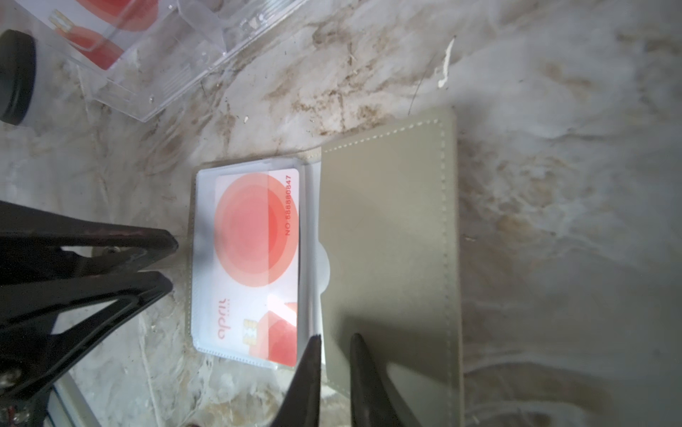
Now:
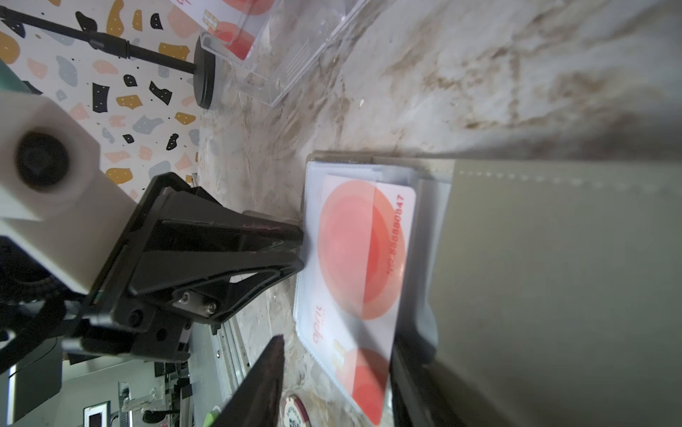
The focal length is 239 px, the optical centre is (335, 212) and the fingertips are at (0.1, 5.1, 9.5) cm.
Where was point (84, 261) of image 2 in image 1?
out of view
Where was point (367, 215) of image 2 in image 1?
[263, 197]
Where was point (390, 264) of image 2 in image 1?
[287, 227]
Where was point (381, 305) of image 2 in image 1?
[284, 262]
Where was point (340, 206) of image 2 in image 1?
[236, 198]
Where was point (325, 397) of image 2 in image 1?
[228, 398]
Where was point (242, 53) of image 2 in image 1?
[104, 63]
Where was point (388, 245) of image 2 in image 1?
[284, 213]
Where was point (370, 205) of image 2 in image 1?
[265, 189]
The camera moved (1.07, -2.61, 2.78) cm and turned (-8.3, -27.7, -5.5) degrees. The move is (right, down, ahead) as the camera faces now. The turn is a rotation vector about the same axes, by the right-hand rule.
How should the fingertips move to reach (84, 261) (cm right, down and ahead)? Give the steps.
In image 1: out of view, so can't triangulate
Estimated depth ≈ 11.8 cm
Right of the camera ≈ -12.5 cm
Down from the camera ≈ 2.3 cm
Offset = (right, down, depth) − fingertips = (-12.5, 2.3, 11.8) − (0.1, 5.1, 9.5) = (-12.6, -2.8, 2.3) cm
If I closed now, would that point be between the fingertips? no
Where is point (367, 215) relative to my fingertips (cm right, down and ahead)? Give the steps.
In image 1: (263, 197)
Lens distortion: small
With the camera's turn undone = (263, 197) rotated by (8.3, 27.7, 5.5) degrees = (384, 161)
Shift in y = 161 − 215 = -54 px
Pixels from centre = 161 − 212 = -51 px
Depth = (focal length × move down − pixels from centre × move ahead) ÷ shift = (239 × (-2.61) − (-51) × 2.78) ÷ (-54) = (-623.79 − (-141.78)) ÷ (-54) = -482.01 ÷ (-54) = 8.9 cm
Right of the camera = (x − centre x) × depth ÷ focal length = (367 − 335) × 8.9 ÷ 239 = 1.2 cm
Down from the camera = (y − centre y) × depth ÷ focal length = (215 − 212) × 8.9 ÷ 239 = 0.1 cm
Offset = (right, down, depth) − fingertips = (1.2, 0.1, 8.9) − (0.1, 5.1, 9.5) = (1.1, -5.0, -0.6) cm
If I closed now, would that point be between the fingertips? no
